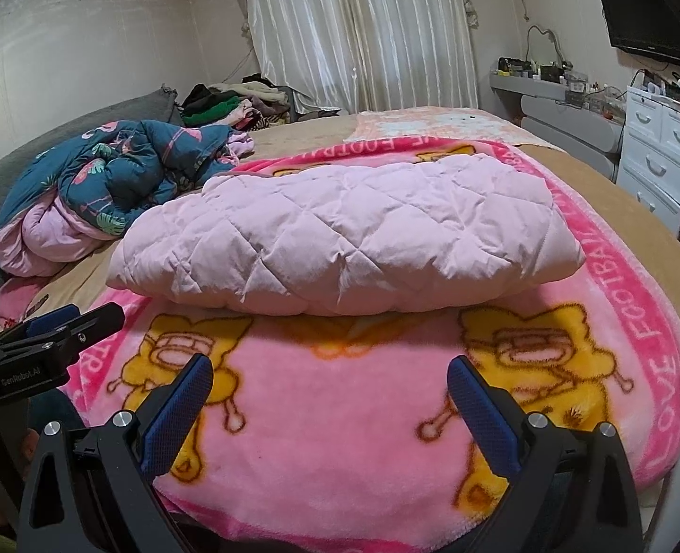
Estimate the true distance between the crumpled dark blue floral duvet at <110, 179> and the pink cartoon blanket at <333, 430>.
=> 99.5 cm
Which one is farther, camera-wise: the pink cartoon blanket at <333, 430> or the pale pink quilted garment at <347, 236>?
=> the pale pink quilted garment
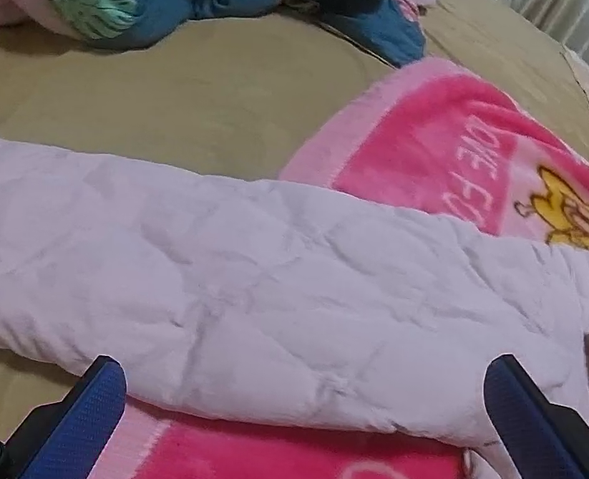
Estimate the true distance between the tan bedsheet at <89, 86> and the surface at <552, 169>.
=> 54.2 cm
Which one is farther, camera-wise: the surface at <552, 169> or the tan bedsheet at <89, 86>?
=> the surface at <552, 169>
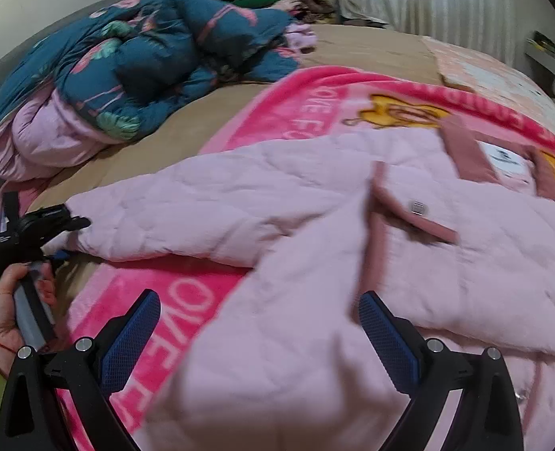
Estimate the true distance between the bright pink blanket at <269, 118> and the padded jacket at <341, 218>.
=> 26.8 cm
Which one is farther, camera-wise: the crumpled blue quilt at <150, 62> or the metal snap at <416, 207>?
=> the crumpled blue quilt
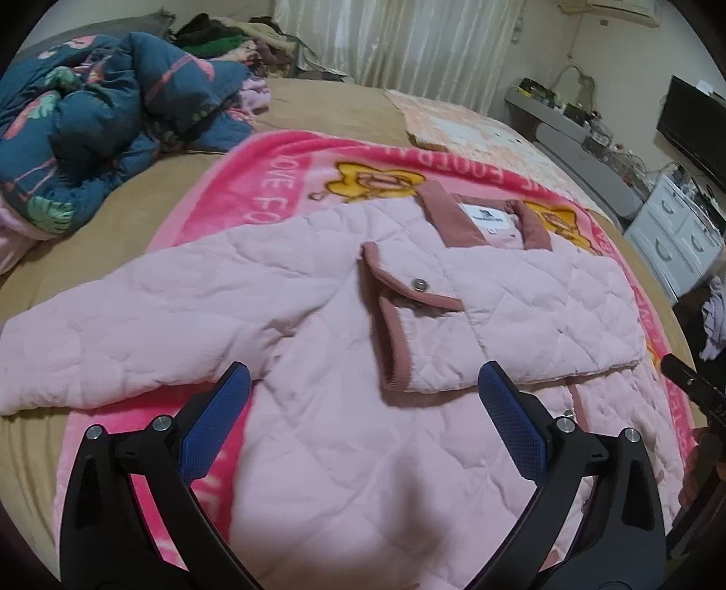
Estimate the true distance between the pink cartoon blanket at <254, 199> and the bed at <317, 105>.
=> 66.5 cm
Which one is farther, camera-wise: the surface at <389, 377> or the bed at <317, 105>?
=> the bed at <317, 105>
